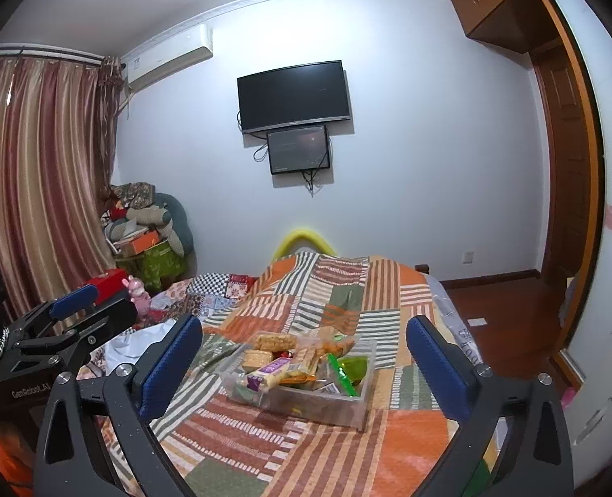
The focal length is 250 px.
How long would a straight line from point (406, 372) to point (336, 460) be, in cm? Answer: 22.2 cm.
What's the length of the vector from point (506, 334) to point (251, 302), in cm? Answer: 149.9 cm.
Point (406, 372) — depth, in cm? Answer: 40.4 cm.
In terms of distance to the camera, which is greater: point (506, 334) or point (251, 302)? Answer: Point (506, 334).
